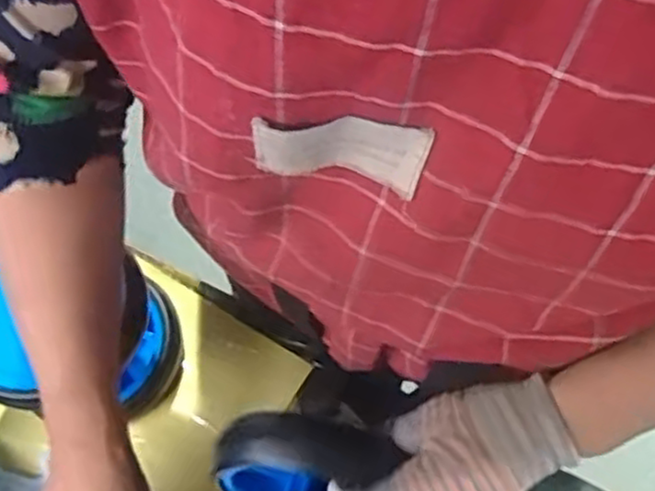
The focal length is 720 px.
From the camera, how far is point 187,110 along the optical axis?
27.0 centimetres

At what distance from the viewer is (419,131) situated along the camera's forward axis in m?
0.252

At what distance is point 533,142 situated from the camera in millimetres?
227

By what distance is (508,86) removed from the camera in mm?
217

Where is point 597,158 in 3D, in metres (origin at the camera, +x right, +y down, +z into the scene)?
(0.086, -0.027, 0.227)

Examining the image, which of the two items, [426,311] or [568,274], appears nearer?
[568,274]

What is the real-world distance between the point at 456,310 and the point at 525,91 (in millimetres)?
131

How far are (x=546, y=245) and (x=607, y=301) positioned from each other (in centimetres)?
4.7

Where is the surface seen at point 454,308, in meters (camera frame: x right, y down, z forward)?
(0.058, 0.028, 0.322)

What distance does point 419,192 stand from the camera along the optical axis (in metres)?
0.268

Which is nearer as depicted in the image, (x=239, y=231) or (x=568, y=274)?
(x=568, y=274)

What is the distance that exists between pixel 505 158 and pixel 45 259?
25.0 centimetres

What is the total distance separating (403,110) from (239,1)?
0.211 feet

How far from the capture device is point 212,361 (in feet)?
1.906

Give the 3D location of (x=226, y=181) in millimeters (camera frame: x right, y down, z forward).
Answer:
(-41, -26, 298)

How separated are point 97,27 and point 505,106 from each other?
0.174 meters

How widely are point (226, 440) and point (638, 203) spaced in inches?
11.70

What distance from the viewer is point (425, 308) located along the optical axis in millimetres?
328

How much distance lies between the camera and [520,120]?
0.225 meters

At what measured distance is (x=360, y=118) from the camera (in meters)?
0.252
